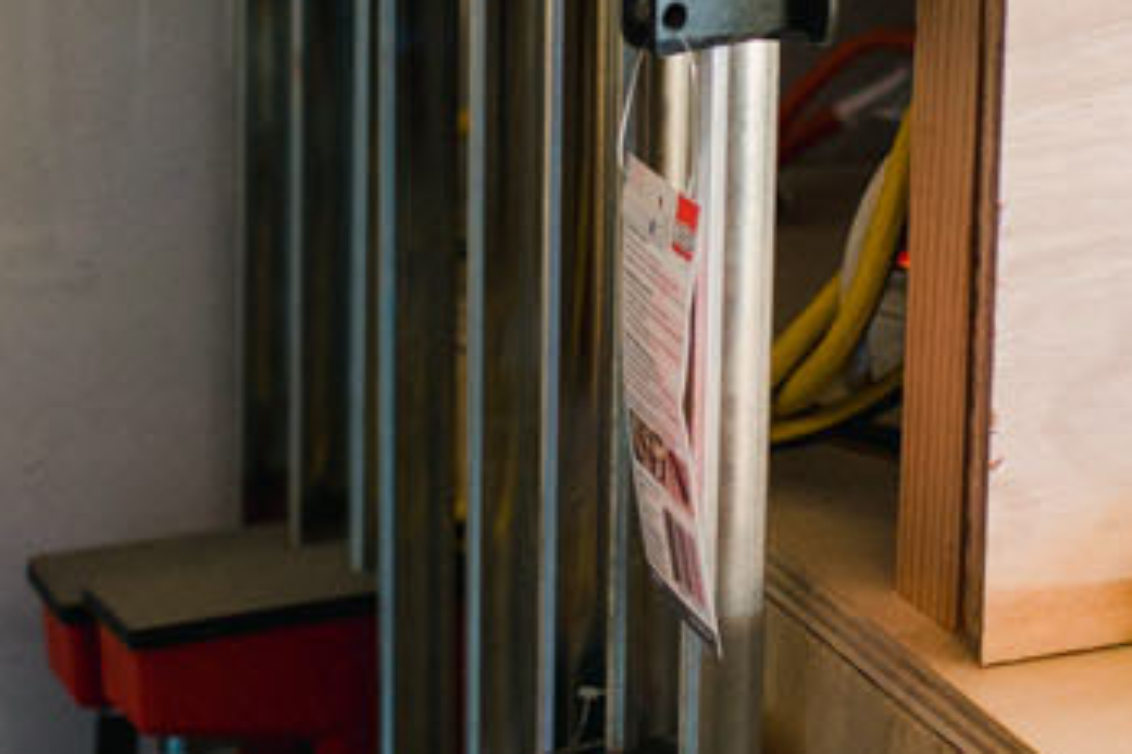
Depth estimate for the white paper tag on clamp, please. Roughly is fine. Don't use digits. Two hundred twenty-five centimetres
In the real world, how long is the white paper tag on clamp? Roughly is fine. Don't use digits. Twenty centimetres
